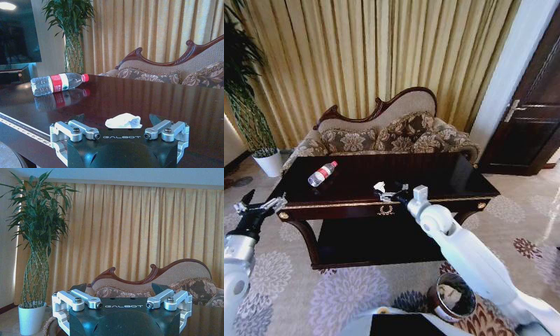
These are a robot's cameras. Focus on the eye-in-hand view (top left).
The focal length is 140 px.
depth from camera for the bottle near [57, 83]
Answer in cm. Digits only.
47.6
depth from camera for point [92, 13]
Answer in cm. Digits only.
205.2
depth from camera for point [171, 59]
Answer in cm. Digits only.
208.8
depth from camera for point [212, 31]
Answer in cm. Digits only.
177.4
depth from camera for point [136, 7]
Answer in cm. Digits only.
213.1
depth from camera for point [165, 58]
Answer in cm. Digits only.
213.1
